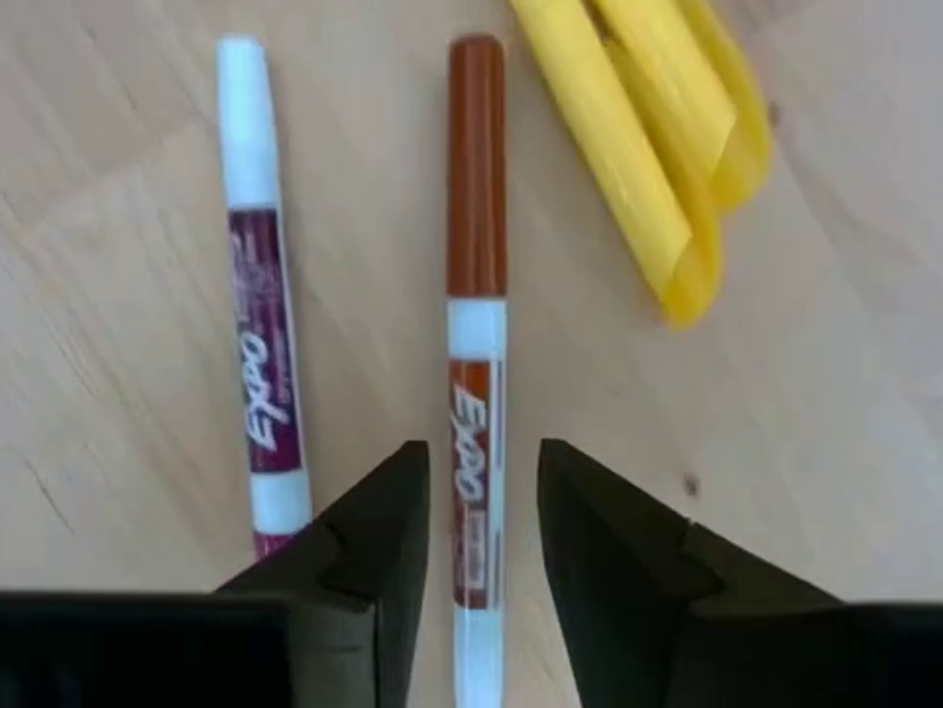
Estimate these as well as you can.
What's the span of the white cap seen at (246, 105) along its longest direction?
a) 0.13 m
b) 0.03 m
c) 0.06 m
Answer: b
